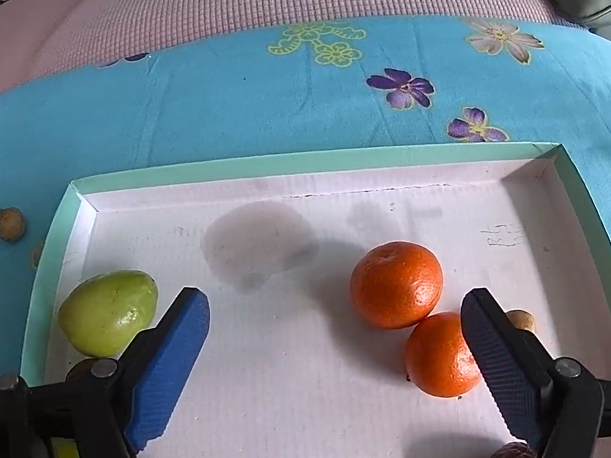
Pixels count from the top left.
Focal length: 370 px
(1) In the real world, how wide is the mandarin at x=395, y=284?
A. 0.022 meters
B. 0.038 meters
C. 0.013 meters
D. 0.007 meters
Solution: B
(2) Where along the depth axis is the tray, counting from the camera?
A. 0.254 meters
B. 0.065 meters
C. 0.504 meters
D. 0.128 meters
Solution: D
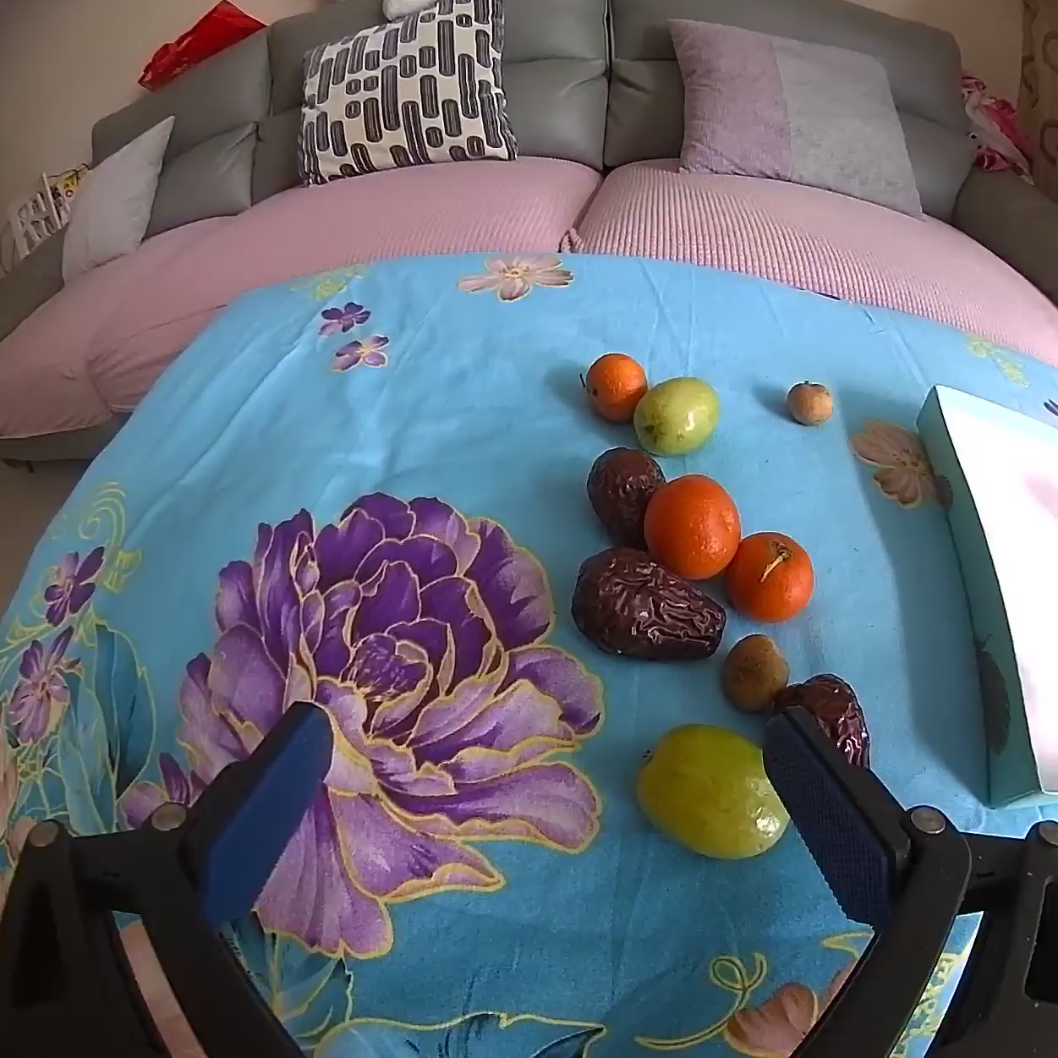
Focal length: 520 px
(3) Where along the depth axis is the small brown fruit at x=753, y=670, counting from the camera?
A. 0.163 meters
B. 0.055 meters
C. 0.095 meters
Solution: A
